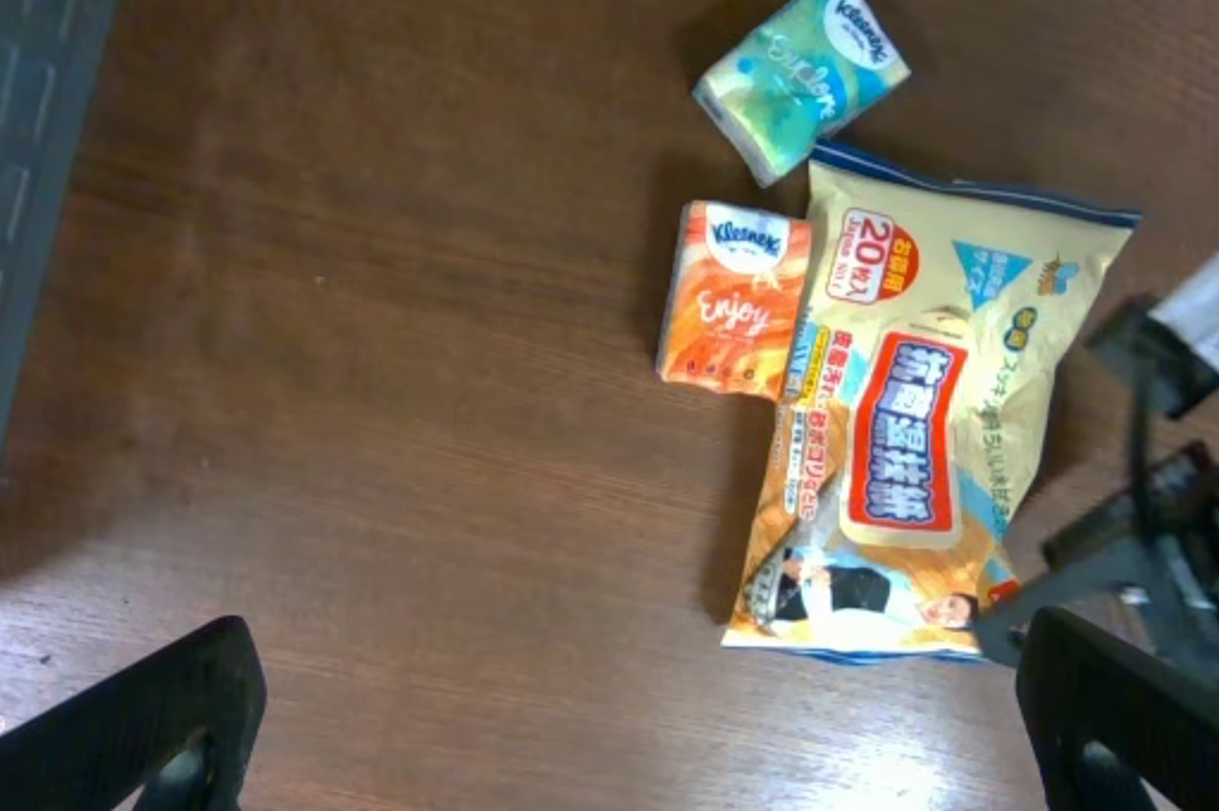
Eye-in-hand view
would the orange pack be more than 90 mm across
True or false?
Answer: False
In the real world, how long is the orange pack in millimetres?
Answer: Approx. 73 mm
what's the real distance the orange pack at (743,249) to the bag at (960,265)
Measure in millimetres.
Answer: Approx. 92 mm
